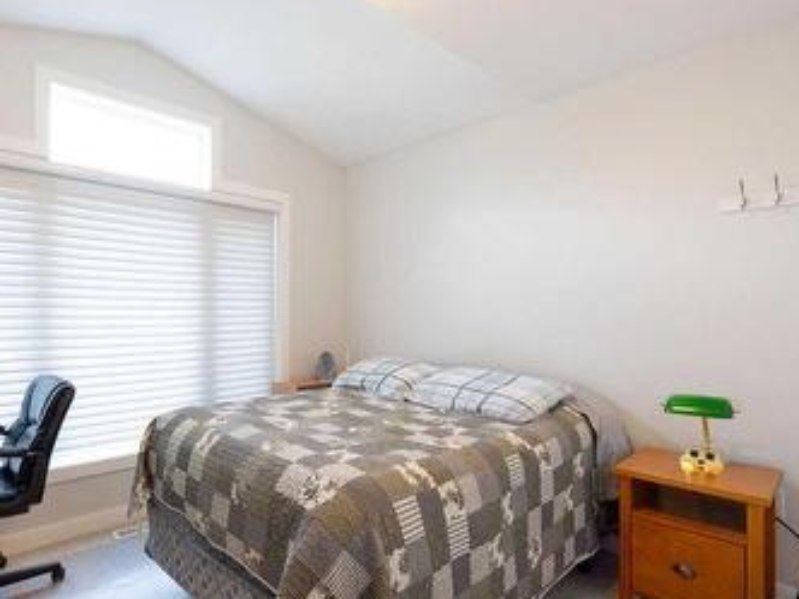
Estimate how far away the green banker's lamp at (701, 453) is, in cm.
189.3
